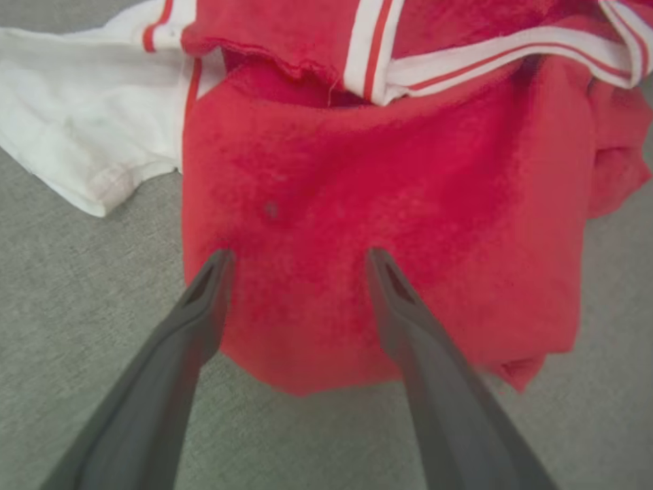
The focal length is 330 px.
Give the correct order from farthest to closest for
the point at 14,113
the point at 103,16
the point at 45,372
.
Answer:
the point at 103,16 → the point at 14,113 → the point at 45,372

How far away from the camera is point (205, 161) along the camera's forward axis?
0.111 meters

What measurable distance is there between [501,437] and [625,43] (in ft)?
0.653

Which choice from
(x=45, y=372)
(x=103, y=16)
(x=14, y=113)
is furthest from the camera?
(x=103, y=16)

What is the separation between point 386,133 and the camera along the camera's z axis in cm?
12.9

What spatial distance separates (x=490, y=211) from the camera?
0.131m

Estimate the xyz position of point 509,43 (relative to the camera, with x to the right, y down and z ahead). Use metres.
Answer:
(0.083, -0.092, 0.148)

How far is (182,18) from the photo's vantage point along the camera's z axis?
0.371ft

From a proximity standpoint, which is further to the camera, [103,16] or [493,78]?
[103,16]

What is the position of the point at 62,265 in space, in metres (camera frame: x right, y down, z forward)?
(-0.103, 0.008, 0.124)

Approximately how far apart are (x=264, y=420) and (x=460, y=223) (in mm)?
105

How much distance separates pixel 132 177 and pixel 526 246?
15.9 centimetres

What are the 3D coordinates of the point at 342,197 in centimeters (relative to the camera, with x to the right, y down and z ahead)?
(0.7, -1.9, 13.4)

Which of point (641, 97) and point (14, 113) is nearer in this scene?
point (14, 113)

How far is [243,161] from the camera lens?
11.3cm

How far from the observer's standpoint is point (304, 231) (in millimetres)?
129

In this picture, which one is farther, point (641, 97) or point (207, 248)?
point (641, 97)

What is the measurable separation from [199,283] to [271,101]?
0.224ft

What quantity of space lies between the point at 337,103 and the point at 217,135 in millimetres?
52

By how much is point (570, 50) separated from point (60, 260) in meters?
0.240

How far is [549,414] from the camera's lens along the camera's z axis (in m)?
0.139

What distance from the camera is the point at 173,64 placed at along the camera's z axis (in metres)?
0.124

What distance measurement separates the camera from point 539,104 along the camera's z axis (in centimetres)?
13.8
